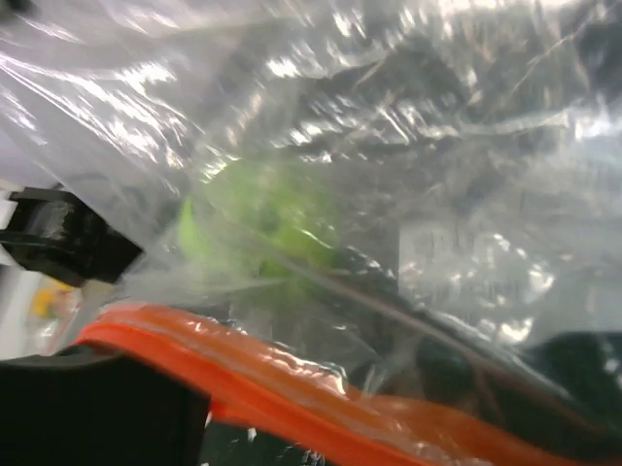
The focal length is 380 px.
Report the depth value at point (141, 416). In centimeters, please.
6.8cm

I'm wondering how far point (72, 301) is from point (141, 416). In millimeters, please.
760mm

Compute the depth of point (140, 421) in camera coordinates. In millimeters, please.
68mm

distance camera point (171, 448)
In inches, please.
3.3in

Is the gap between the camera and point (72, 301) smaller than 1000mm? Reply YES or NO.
YES

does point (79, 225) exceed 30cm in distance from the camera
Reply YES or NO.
YES

